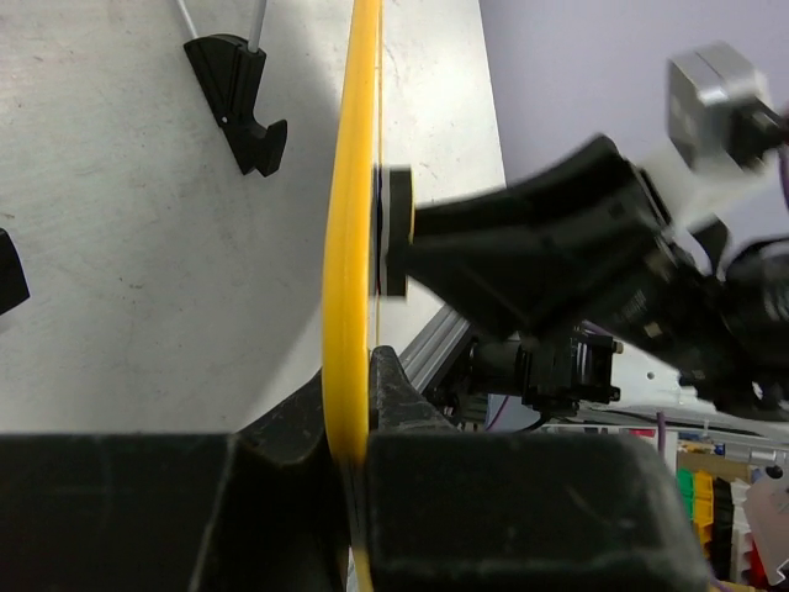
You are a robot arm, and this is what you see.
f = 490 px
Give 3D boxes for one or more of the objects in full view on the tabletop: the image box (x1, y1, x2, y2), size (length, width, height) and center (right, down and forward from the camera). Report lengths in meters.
black plastic part: [184, 35, 287, 176]; [0.071, 0.015, 0.036]; [-0.082, -0.099, 0.253] m

